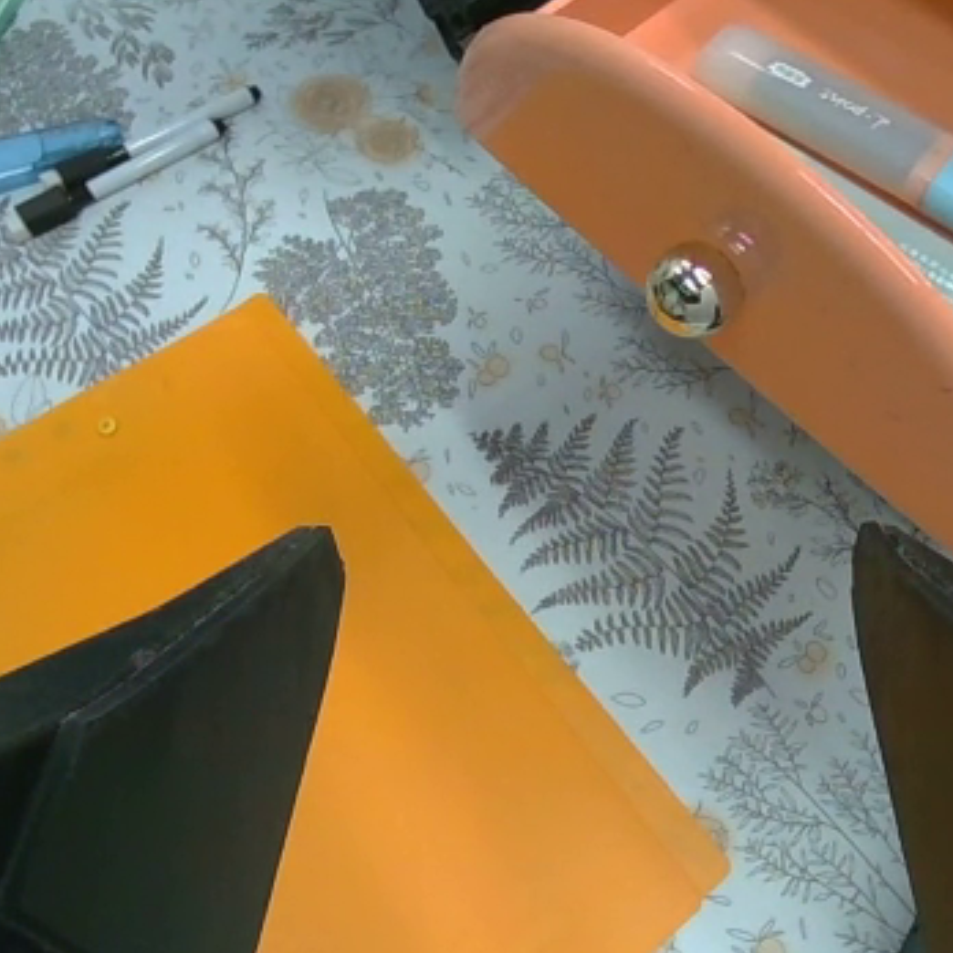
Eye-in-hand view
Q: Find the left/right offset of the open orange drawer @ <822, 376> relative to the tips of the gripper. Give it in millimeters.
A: Approximately 52 mm right.
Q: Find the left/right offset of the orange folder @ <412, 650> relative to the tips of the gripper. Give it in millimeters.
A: Approximately 73 mm left.
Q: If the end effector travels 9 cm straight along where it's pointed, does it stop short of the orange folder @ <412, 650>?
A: yep
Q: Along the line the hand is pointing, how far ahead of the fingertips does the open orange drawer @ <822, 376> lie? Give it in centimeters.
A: I'd say 8.7 cm.
